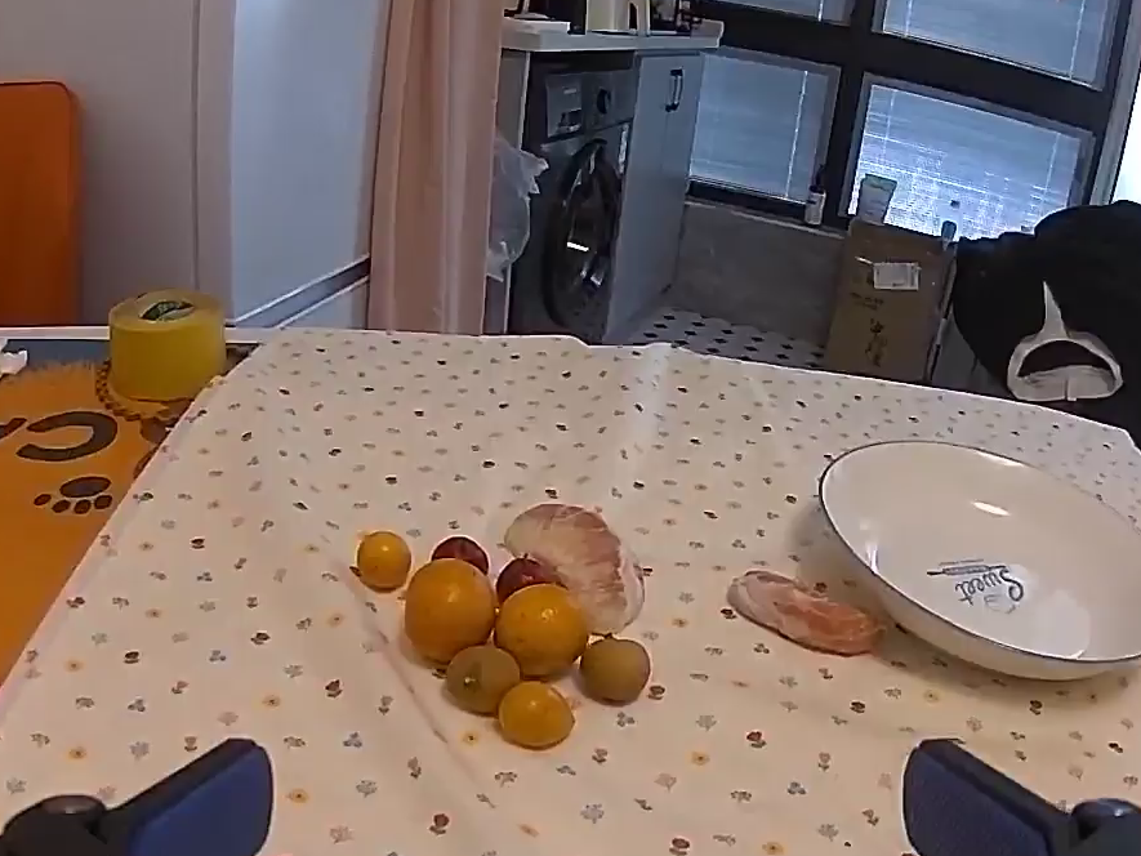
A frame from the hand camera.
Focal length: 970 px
### For my lab report, what is the width of the small orange fruit at (x=448, y=610)? I need it in mm.
40 millimetres

### What distance is the yellow tape roll from the camera at? I need it in mm.
555 millimetres

